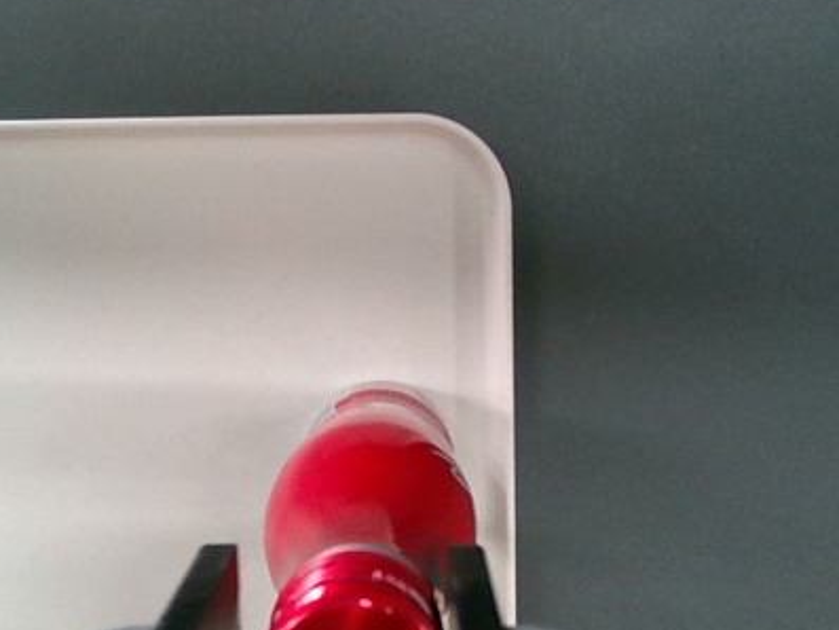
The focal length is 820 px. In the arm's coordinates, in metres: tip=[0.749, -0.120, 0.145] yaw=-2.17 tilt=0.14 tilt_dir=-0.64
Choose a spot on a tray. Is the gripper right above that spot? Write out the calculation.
Tray: at (15, 328)
Where the gripper would land: (330, 587)
Error right in the picture ≈ -0.126 m
Error up in the picture ≈ 0.050 m
Picture right, in the arm's axes = (cos(yaw), sin(yaw)) = (cos(-2.17), sin(-2.17)) = (-0.564, -0.826)
Picture up, in the arm's axes = (-sin(yaw), cos(yaw)) = (0.826, -0.564)
Move = error right × picture right + error up × picture up = -0.126 × (-0.564, -0.826) + 0.050 × (0.826, -0.564) = (0.112, 0.076) m
Goal = tip + move = (0.749, -0.120) + (0.112, 0.076) = (0.861, -0.044) m
Length of the move = √(0.112² + 0.076²) = 0.135 m
Lined up (within 0.02 m)? 0.135 ≥ 0.02, so no
